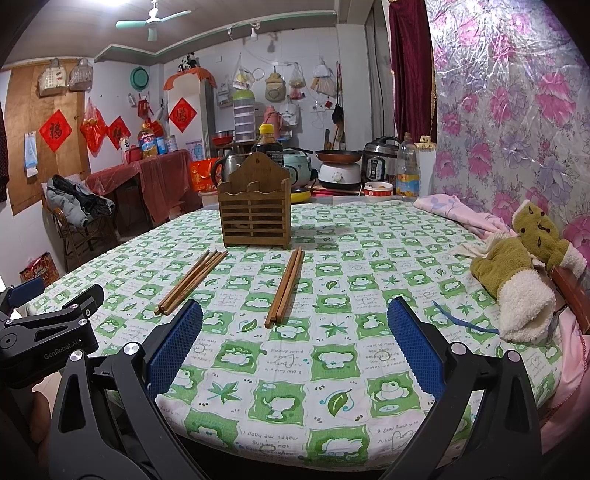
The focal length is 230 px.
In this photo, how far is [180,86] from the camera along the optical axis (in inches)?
80.99

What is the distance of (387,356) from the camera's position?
0.187 m

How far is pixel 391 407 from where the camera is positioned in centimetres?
13.3

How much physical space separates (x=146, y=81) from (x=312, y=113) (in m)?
2.444

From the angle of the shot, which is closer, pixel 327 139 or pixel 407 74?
pixel 407 74

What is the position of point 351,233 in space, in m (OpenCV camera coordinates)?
(0.135, -0.008, 0.530)

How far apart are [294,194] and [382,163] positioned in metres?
0.490

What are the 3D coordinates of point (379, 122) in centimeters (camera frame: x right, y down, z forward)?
(93.1, -126.1, 216.6)

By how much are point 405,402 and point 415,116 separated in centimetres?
123.8

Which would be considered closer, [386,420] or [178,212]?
[386,420]

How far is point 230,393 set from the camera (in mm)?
156

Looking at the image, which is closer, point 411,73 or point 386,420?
point 386,420

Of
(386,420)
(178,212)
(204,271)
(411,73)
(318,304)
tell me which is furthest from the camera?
(178,212)

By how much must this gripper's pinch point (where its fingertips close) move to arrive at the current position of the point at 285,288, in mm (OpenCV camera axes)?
(-15, 36, 186)

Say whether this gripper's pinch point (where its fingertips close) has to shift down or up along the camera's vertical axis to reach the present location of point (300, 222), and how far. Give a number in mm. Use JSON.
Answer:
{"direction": "up", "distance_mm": 75}

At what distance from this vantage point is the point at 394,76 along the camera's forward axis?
3.345ft

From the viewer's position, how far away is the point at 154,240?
1.771 feet

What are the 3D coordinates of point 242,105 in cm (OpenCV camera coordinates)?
(-57.0, -141.0, 210.2)

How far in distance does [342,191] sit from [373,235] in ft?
2.159

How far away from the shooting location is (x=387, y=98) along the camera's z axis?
2.044 m

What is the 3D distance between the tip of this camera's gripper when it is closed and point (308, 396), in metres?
0.100

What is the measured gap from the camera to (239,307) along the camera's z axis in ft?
0.927

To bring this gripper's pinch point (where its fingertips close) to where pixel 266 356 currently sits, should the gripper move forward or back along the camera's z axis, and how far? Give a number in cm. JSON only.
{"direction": "forward", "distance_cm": 7.1}

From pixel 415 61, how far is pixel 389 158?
556 mm

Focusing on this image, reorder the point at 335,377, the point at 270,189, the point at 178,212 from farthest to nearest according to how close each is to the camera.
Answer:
the point at 178,212
the point at 270,189
the point at 335,377

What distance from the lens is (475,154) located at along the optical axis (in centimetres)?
50.8

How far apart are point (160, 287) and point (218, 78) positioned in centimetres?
299.0
